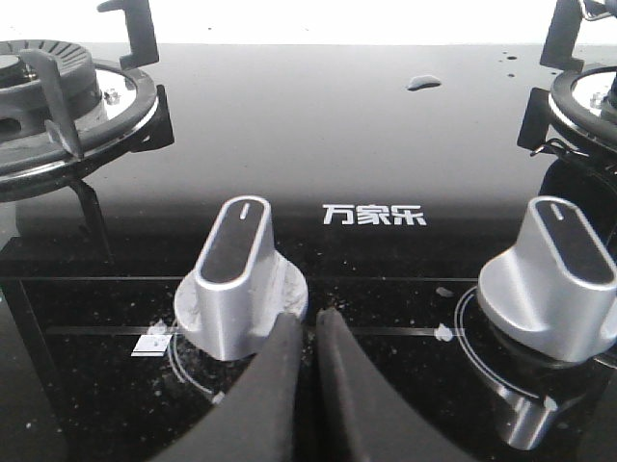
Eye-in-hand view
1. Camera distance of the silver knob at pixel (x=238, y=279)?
About 5.0 inches
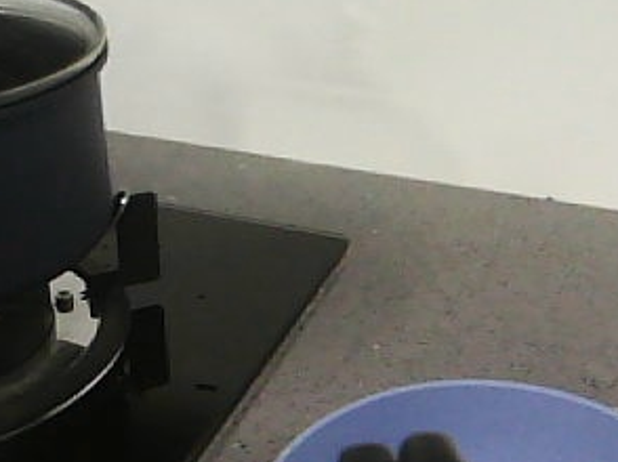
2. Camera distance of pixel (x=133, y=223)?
About 20.1 inches
